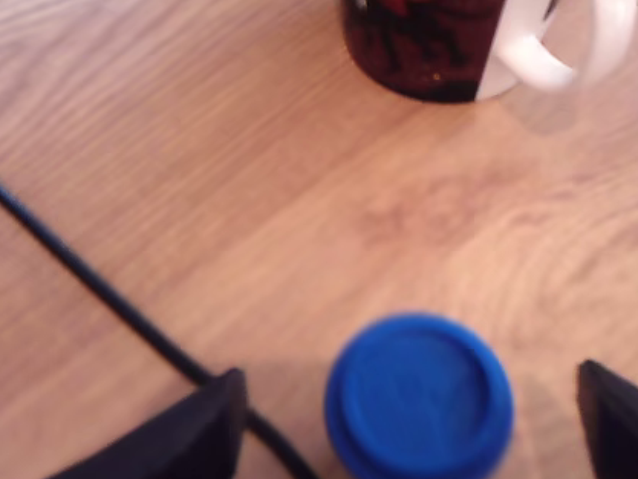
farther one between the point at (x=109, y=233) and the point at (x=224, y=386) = point at (x=109, y=233)
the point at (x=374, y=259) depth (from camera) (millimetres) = 197
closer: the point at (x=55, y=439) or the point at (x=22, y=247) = point at (x=55, y=439)
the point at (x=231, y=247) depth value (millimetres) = 201
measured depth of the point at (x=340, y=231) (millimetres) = 203
